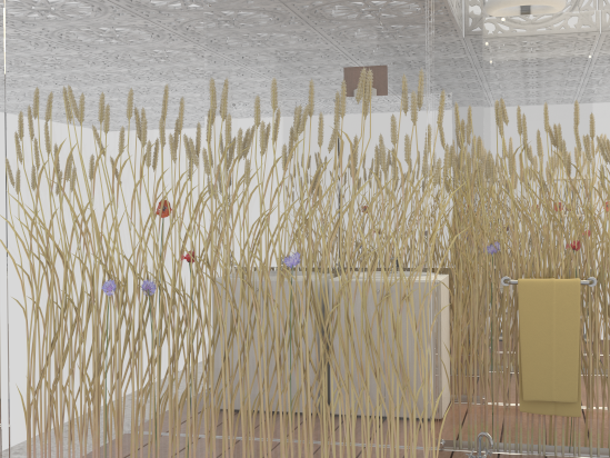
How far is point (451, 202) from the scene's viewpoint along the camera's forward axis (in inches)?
193

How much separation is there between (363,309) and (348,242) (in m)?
0.26

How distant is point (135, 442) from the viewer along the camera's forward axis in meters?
3.97

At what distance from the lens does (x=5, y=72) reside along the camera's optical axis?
13.4 ft

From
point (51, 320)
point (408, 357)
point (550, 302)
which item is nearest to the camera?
point (408, 357)

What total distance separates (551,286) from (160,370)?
6.35 ft

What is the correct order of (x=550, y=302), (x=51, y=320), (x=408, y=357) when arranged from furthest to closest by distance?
(x=550, y=302), (x=51, y=320), (x=408, y=357)

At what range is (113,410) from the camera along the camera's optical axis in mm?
3991

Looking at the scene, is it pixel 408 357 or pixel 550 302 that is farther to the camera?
pixel 550 302

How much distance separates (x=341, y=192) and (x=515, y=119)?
1442 millimetres

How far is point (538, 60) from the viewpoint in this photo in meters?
4.80

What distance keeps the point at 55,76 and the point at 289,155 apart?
106 cm

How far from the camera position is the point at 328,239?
3776 mm

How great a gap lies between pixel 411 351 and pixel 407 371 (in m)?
0.08

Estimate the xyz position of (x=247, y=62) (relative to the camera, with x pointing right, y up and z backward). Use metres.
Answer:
(-0.23, 0.65, -3.83)

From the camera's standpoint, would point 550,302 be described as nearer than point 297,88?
No

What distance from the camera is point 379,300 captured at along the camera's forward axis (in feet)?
12.3

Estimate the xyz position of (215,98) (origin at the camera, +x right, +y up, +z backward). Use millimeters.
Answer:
(-356, 515, -3868)

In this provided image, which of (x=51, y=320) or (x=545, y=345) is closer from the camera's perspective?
(x=51, y=320)

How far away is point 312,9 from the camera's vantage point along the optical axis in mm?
3772

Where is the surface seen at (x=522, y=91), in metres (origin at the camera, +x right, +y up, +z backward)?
(1.05, 0.66, -4.82)

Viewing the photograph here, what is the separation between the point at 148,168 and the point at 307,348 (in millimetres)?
959

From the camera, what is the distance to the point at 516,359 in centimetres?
485
